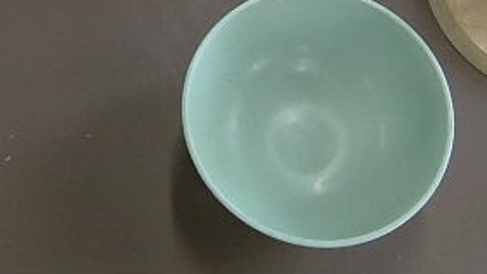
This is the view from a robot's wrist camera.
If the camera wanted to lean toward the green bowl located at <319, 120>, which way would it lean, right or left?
Right.
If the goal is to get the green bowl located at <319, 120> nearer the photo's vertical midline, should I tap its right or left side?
Right.
